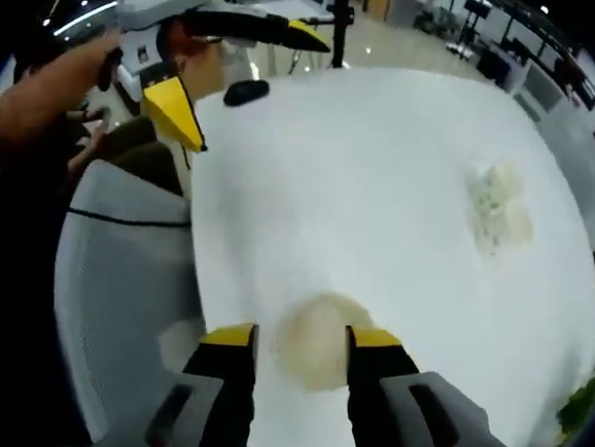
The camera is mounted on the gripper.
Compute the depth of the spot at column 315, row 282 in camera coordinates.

24.7 cm.

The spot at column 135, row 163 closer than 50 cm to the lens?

nope

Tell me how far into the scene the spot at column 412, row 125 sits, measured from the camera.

I'd say 35.1 cm.

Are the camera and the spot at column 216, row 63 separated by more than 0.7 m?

yep

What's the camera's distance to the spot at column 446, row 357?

19.3 cm.

